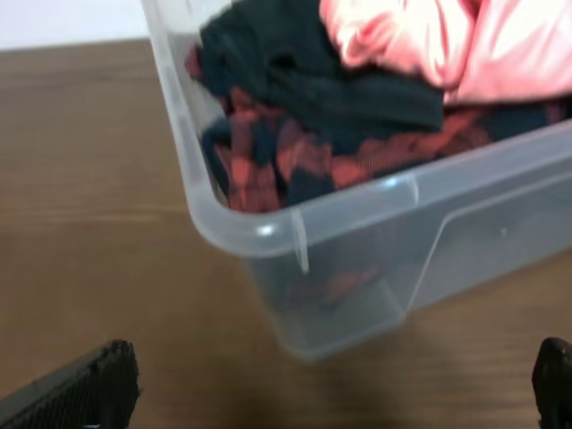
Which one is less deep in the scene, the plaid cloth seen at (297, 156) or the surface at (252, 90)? the plaid cloth seen at (297, 156)
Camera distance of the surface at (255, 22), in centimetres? Maybe 24.6 cm.
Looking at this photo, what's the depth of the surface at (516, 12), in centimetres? That's 17.9 cm.
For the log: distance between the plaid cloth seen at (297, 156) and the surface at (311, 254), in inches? I'd say 1.7 in.
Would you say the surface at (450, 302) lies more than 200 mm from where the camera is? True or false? true
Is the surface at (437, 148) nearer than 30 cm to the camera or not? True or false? true
